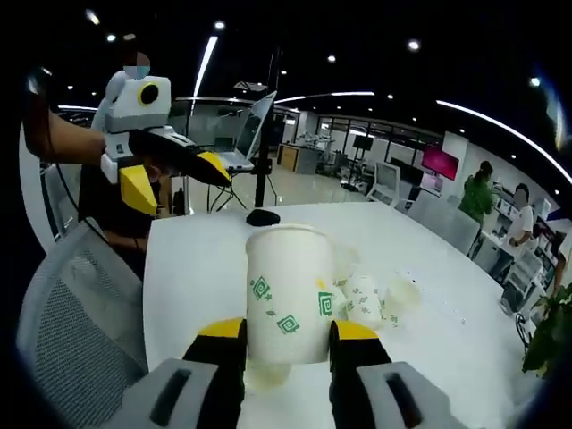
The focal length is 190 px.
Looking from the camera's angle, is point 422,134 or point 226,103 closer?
point 422,134

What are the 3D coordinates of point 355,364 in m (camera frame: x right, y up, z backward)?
(0.029, -0.057, -0.060)

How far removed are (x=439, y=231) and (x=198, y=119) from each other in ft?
21.407

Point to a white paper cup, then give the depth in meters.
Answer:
(286, 290), 0.098 meters

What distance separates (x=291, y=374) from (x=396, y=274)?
15.33 inches

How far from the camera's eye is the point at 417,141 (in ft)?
13.279

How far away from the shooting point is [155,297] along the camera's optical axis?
0.259 m

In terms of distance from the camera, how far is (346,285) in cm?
31.3

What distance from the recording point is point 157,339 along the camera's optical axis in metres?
0.195

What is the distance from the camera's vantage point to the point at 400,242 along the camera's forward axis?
2.078 feet

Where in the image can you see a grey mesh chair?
(71, 313)

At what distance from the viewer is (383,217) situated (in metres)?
0.850

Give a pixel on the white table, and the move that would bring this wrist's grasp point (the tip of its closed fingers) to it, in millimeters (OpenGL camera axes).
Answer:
(197,268), offset (-195, -26, -222)

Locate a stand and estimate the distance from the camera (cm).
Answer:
(259, 161), 68.2 cm

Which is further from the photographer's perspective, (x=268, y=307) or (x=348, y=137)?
(x=348, y=137)

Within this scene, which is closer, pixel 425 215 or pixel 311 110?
pixel 425 215

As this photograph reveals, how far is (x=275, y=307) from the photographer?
0.094m

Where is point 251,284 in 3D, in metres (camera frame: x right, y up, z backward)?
(-0.021, -0.034, -0.111)

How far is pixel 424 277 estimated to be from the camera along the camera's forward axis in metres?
0.450

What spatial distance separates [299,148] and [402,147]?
3.133 meters

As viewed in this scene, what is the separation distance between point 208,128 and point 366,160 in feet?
16.771
